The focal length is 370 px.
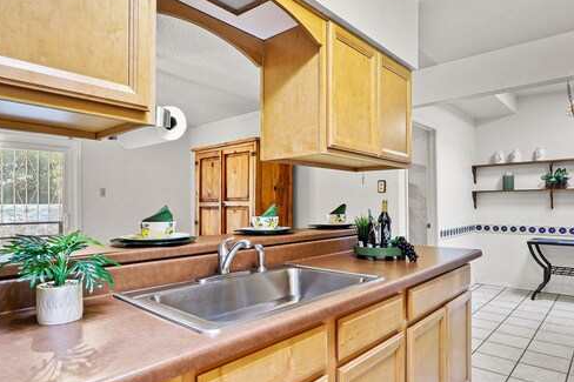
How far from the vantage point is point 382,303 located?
1354 millimetres

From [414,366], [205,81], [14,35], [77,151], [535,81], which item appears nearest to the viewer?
[14,35]

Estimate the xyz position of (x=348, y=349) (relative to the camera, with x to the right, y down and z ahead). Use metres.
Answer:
(0.20, 0.51, 1.19)

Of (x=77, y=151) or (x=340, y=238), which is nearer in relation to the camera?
(x=340, y=238)

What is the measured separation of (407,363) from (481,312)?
2.80 m

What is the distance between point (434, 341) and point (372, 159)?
96 cm

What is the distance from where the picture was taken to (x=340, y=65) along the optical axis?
1.78m

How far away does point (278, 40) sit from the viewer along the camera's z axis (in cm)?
190

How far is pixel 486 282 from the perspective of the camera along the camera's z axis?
16.2ft

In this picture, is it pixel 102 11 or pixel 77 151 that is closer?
pixel 102 11

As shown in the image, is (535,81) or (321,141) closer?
(321,141)

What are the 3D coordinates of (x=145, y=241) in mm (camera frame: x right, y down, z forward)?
(-540, 194, 1418)

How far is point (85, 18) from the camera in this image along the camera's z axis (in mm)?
932

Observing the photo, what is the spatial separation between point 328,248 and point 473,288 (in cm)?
352

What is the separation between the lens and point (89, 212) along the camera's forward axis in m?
4.78

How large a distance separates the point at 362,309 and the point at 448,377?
3.17 ft

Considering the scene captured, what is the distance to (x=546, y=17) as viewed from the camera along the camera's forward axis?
2440mm

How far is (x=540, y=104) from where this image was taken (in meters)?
4.54

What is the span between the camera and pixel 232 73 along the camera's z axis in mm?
3605

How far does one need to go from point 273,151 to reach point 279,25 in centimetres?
61

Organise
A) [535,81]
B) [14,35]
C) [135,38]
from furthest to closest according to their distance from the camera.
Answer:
1. [535,81]
2. [135,38]
3. [14,35]

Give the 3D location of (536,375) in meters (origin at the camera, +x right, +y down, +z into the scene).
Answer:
(1.67, 1.24, 2.43)

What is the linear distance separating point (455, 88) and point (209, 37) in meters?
2.03
